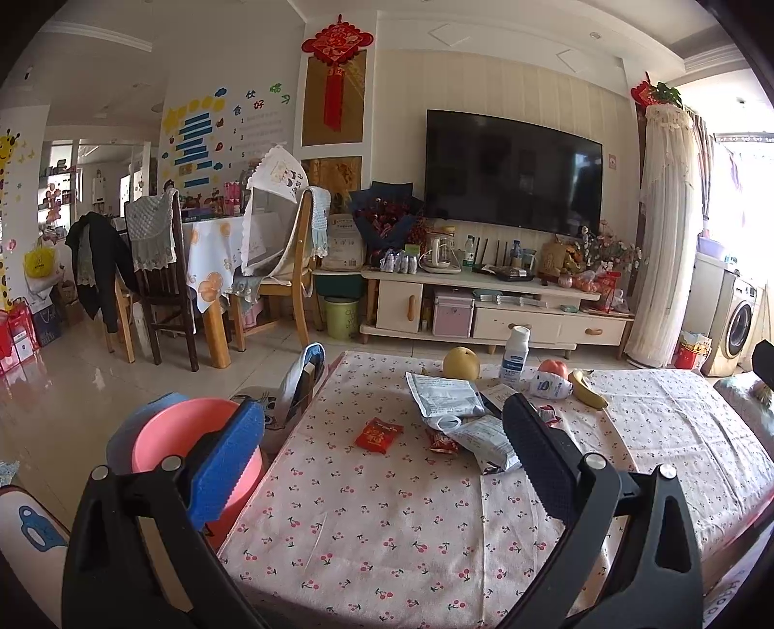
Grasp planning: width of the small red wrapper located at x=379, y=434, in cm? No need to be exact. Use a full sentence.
The real width of the small red wrapper located at x=379, y=434 is roughly 5 centimeters.
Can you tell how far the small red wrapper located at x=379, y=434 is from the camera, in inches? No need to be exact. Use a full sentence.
Measured from the camera, the small red wrapper located at x=379, y=434 is 17 inches away.
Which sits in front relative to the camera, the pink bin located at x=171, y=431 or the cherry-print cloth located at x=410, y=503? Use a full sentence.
Of the cherry-print cloth located at x=410, y=503 and the pink bin located at x=171, y=431, the one nearer the lens is the cherry-print cloth.
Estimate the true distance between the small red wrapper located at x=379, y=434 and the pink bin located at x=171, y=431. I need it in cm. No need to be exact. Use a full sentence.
The segment joining the small red wrapper located at x=379, y=434 and the pink bin located at x=171, y=431 has a length of 36 centimeters.
